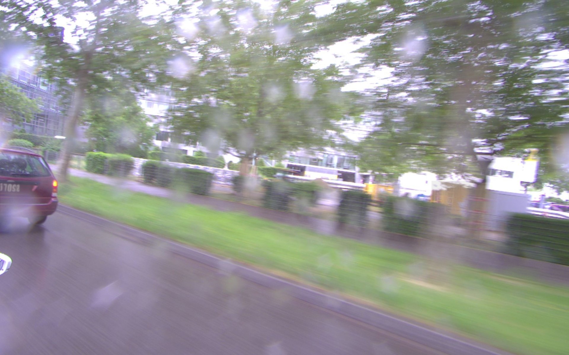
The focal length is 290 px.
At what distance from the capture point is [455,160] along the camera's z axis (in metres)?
5.14

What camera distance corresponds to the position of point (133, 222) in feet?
22.2

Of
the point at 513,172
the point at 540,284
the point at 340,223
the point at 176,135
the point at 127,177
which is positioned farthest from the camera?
the point at 513,172

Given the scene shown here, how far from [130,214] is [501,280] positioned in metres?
9.01

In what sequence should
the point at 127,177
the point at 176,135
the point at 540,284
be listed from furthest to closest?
the point at 127,177
the point at 176,135
the point at 540,284

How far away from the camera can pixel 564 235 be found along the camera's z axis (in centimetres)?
959

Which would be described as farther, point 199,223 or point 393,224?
point 393,224

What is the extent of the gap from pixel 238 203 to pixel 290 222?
18.7 feet

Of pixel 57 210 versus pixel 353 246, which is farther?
pixel 353 246

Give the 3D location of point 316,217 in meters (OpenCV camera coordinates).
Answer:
(1.57, 1.57, 14.78)

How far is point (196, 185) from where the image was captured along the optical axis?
19.0 m

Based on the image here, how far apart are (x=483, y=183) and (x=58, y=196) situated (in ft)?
50.8

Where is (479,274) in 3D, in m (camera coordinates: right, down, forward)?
(4.62, 2.05, 6.96)

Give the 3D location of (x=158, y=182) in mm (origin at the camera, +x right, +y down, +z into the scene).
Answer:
(-9333, -166, 21356)

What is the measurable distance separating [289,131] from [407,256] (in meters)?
12.1

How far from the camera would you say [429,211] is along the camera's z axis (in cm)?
1179

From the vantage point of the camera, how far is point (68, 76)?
1457cm

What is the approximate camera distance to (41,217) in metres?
5.22

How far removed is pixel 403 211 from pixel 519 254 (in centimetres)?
404

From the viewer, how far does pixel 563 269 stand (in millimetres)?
9025

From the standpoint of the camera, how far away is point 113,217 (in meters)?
7.13

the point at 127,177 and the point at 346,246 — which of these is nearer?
the point at 346,246

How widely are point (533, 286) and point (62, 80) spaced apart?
20954mm
